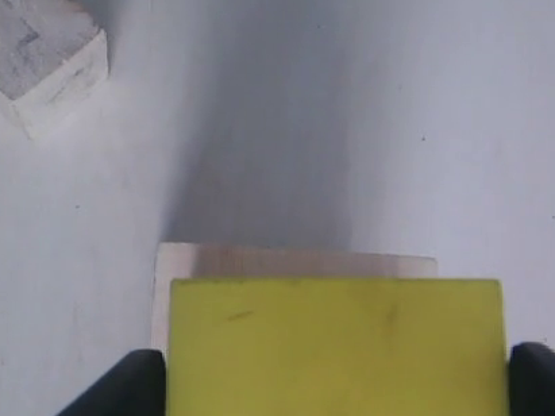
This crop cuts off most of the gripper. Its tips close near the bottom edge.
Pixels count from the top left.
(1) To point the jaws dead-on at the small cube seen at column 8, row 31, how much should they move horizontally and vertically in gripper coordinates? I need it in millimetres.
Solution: Left by 105mm, then up by 52mm.
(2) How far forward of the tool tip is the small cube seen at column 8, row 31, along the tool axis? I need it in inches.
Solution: 5.0in.
